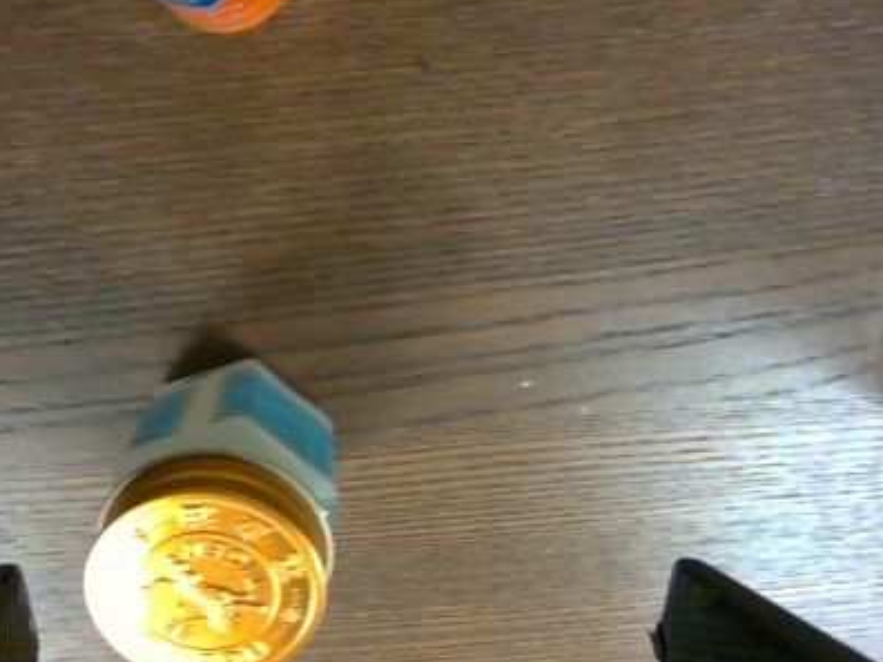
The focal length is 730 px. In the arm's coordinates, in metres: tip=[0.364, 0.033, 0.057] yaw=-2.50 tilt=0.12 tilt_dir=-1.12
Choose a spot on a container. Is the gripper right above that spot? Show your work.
Container: pixel (212, 549)
Going straight down, the gripper lands at: (342, 378)
Gap right in the image ~ -0.021 m
Gap up in the image ~ -0.006 m
Image right, in the arm's axes = (cos(yaw), sin(yaw)) = (cos(-2.50), sin(-2.50)) = (-0.801, -0.598)
Image up, in the arm's axes = (-sin(yaw), cos(yaw)) = (0.598, -0.801)
Move = gap right * image right + gap up * image up = -0.021 * (-0.801, -0.598) + (-0.006) * (0.598, -0.801) = (0.013, 0.017) m
Target = tip + move = (0.364, 0.033) + (0.013, 0.017) = (0.377, 0.050) m
Distance to move = sqrt(0.013**2 + 0.017**2) = 0.021 m
Lined up (within 0.02 m)? 0.021 >= 0.02, so no
